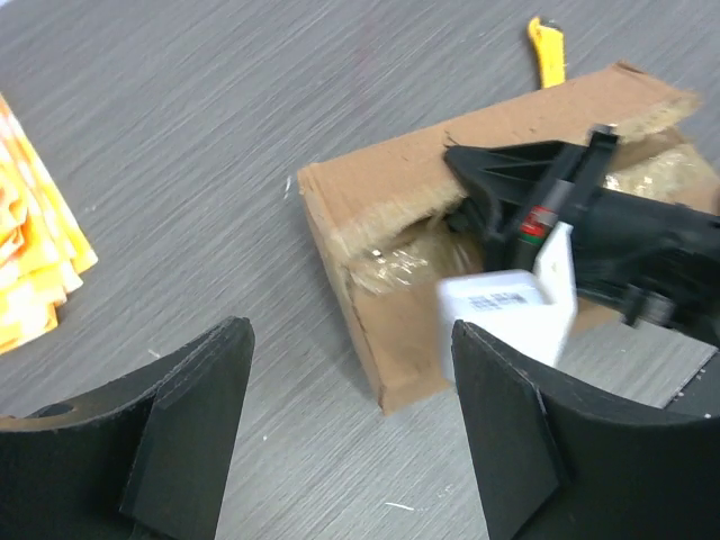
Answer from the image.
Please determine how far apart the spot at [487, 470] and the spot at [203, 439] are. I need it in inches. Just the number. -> 2.8
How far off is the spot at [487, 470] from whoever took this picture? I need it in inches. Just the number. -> 4.4
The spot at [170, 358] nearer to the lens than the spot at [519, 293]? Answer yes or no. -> yes
